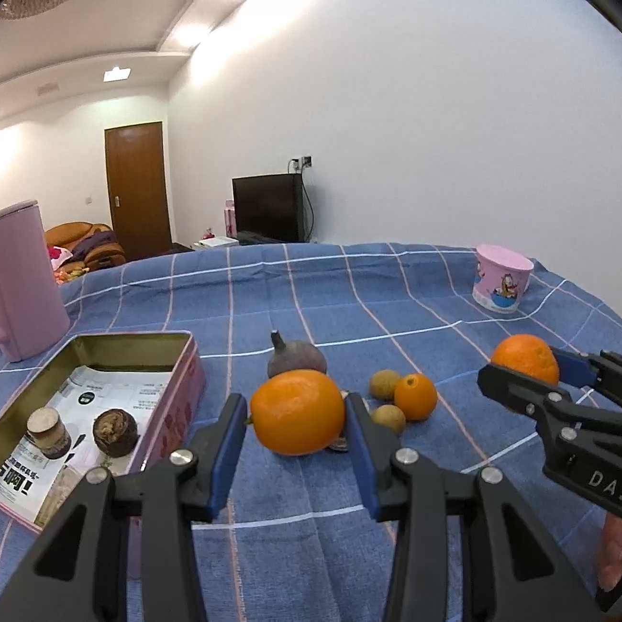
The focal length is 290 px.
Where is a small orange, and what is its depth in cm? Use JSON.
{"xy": [415, 396], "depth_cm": 19.4}
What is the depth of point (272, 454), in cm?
18.6
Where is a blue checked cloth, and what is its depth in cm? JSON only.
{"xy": [293, 547], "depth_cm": 12.5}
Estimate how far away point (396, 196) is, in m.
1.201
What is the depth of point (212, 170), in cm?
255.3
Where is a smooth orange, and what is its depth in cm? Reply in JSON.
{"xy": [298, 409], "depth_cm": 10.4}
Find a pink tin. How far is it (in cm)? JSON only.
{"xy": [503, 271], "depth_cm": 33.9}
